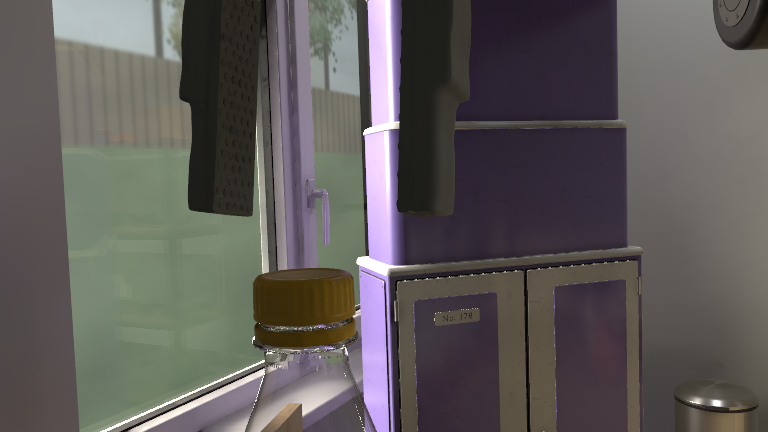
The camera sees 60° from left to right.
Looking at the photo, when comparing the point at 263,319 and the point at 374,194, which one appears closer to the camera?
the point at 263,319

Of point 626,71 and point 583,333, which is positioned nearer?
point 583,333

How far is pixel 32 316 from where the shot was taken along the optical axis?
86.7cm

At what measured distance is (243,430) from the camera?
1269mm

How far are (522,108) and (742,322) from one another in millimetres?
1626

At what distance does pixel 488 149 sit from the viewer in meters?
1.114

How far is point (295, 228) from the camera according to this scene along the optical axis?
5.137 ft

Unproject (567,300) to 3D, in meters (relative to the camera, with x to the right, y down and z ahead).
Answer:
(0.321, 0.148, 1.164)

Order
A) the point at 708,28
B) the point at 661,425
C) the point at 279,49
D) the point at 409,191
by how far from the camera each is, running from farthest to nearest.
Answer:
the point at 661,425
the point at 708,28
the point at 279,49
the point at 409,191

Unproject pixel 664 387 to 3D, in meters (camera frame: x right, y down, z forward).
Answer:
(1.021, 0.624, 2.423)

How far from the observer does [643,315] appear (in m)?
2.438

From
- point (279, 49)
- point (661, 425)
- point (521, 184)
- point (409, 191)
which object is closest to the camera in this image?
point (409, 191)

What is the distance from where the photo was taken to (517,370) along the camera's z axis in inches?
44.86

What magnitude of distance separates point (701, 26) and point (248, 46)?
2425mm

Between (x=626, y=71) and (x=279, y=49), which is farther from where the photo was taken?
(x=626, y=71)

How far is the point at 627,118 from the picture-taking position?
241.5 cm

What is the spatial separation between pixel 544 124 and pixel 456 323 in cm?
37.2

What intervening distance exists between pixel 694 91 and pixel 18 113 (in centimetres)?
214.8

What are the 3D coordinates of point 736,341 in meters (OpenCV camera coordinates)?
(1.223, 0.435, 2.309)

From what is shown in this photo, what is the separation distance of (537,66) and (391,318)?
0.497 meters

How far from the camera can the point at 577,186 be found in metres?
1.173

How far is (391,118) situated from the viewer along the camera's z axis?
1082 millimetres

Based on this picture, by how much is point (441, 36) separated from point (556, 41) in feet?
3.402
